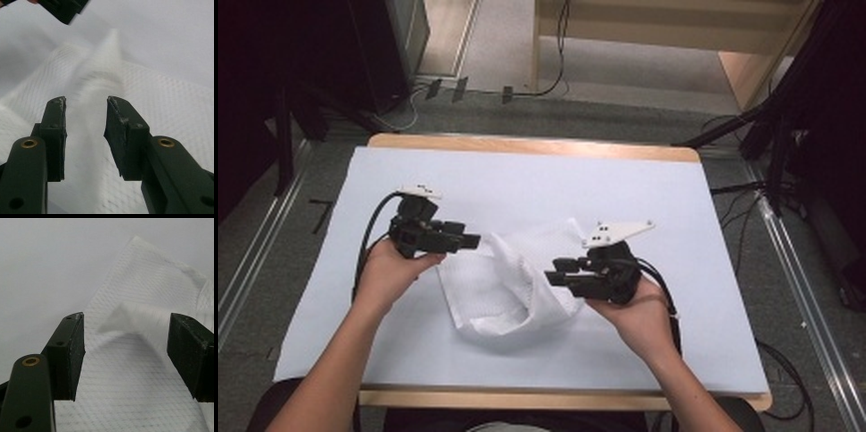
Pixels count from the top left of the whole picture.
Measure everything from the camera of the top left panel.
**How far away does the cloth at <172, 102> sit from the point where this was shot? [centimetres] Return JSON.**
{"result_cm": 24.5}

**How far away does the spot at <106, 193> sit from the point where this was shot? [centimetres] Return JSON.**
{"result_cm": 19.0}

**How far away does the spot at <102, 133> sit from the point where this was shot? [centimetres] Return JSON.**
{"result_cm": 22.6}

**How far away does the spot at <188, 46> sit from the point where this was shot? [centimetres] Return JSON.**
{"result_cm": 29.3}

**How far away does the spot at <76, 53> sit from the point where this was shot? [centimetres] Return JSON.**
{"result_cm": 30.2}

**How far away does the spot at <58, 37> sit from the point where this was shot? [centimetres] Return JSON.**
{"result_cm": 32.9}

